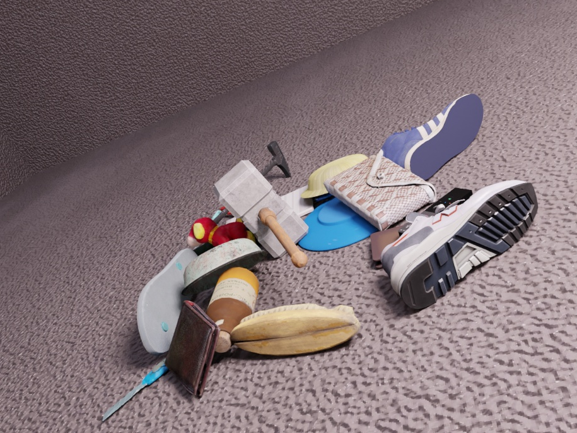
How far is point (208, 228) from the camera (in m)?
1.300
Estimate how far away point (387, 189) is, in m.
0.995
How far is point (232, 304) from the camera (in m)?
0.842
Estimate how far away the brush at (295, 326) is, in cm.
77.5
